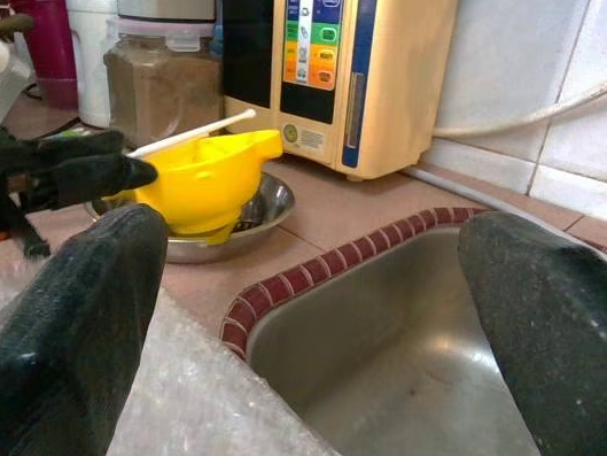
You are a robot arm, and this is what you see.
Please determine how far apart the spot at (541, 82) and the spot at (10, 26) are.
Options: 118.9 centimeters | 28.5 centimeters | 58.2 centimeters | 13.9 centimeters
58.2 centimeters
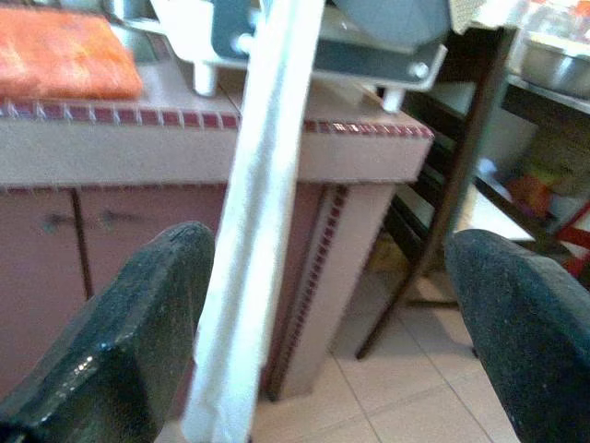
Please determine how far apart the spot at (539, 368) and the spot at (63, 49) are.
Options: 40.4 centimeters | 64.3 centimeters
40.4 centimeters
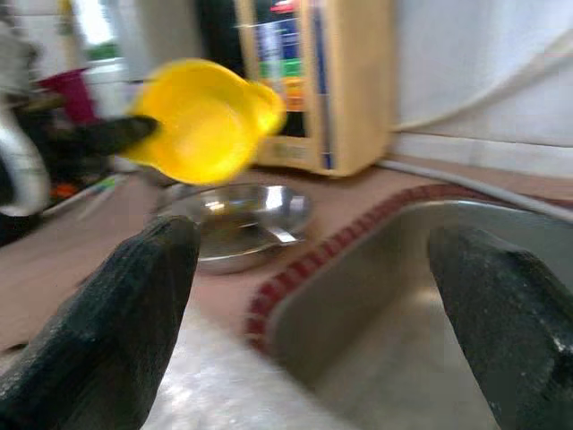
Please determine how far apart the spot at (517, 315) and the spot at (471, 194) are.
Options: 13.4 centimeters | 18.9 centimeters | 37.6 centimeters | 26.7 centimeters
37.6 centimeters
